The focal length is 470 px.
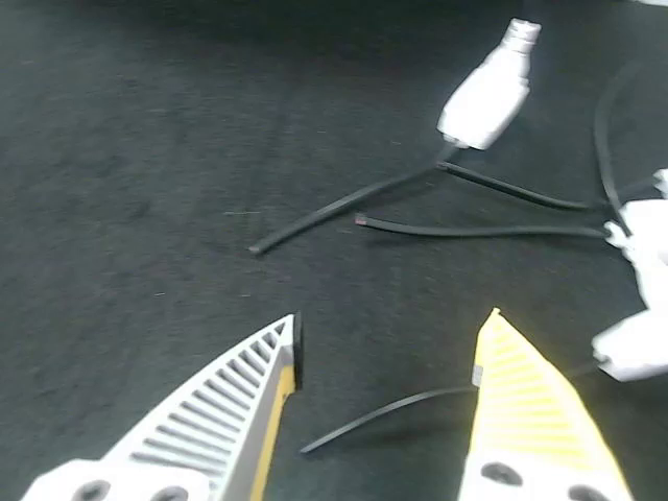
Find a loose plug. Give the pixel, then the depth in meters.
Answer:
[487,93], 0.265 meters

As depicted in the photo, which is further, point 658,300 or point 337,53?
point 337,53

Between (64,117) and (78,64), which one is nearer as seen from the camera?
(64,117)

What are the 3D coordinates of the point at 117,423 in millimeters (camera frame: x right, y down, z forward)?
(-81, 70, 188)

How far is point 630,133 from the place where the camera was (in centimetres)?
28.7

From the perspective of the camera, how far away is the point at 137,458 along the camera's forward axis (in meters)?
0.080

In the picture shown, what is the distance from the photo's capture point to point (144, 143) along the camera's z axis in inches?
10.29

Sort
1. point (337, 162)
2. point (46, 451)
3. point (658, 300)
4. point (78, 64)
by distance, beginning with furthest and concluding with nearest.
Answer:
point (78, 64) → point (337, 162) → point (658, 300) → point (46, 451)

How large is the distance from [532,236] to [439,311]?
6.9cm

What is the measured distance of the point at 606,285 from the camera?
23.2 centimetres

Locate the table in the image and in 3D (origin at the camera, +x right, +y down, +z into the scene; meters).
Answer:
(158, 157), at (-0.089, -0.048, 0.257)

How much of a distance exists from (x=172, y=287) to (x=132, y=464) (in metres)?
0.147

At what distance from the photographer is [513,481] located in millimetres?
75

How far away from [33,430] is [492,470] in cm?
18.0

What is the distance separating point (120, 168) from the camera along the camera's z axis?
252mm

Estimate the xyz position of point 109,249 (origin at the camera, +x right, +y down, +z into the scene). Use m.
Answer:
(-0.102, 0.002, 0.227)

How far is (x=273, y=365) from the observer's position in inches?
4.22

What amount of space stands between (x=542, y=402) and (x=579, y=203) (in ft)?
0.643

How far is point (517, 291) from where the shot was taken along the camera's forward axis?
0.747 ft
